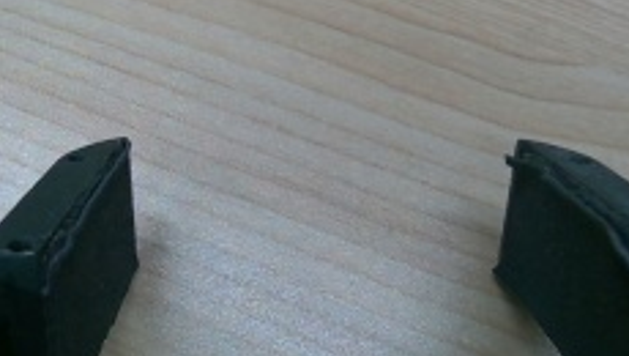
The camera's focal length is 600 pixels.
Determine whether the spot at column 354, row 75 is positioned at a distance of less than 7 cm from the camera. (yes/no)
No.
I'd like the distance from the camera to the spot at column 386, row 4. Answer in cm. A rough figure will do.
About 14 cm.
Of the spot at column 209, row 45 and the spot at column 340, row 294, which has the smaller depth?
The spot at column 340, row 294.
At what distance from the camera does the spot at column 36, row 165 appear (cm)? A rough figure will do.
About 11 cm.
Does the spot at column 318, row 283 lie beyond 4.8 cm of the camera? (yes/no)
Yes.
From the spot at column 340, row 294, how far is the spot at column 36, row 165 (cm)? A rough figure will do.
About 6 cm.
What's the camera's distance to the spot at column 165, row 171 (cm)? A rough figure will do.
About 12 cm.
